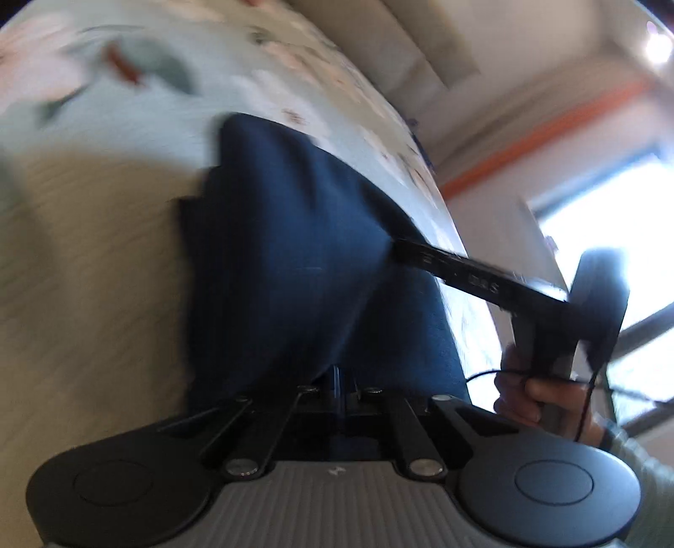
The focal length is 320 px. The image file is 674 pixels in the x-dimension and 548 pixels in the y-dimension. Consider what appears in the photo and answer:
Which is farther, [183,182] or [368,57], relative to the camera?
[368,57]

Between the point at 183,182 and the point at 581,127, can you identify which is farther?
the point at 581,127

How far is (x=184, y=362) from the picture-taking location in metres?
0.139

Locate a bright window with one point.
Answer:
(649,218)

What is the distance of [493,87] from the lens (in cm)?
160.6

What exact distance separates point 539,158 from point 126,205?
219.0 cm

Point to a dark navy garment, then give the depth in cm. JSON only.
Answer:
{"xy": [295, 236], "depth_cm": 14.2}

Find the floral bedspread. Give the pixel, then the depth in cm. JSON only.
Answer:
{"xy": [127, 127], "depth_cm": 15.0}

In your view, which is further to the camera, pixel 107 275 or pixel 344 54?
pixel 344 54

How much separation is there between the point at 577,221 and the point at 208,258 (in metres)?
2.082

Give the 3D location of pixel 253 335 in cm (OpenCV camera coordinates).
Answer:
(-3.4, 1.5, 12.4)

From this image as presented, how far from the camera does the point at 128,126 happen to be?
0.151 metres

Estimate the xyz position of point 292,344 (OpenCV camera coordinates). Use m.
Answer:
(-0.020, 0.020, 0.136)

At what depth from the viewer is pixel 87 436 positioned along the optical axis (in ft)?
0.281

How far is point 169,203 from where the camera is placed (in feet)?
0.542

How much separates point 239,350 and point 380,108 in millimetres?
1254

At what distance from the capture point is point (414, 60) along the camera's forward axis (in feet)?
4.265

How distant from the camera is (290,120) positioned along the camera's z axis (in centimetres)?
34.3

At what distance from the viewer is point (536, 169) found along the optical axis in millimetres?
1588

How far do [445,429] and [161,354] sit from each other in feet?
0.411
